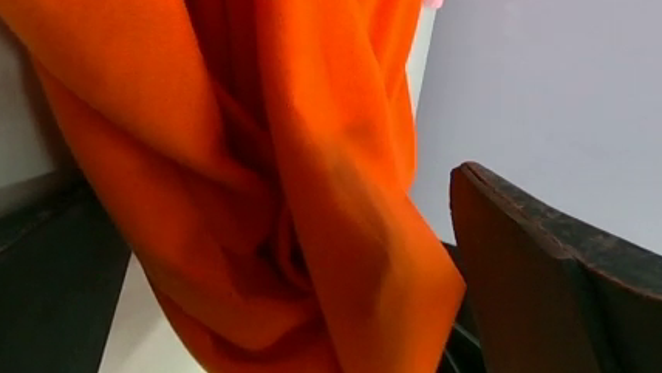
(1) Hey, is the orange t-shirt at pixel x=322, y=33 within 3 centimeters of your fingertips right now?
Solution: No.
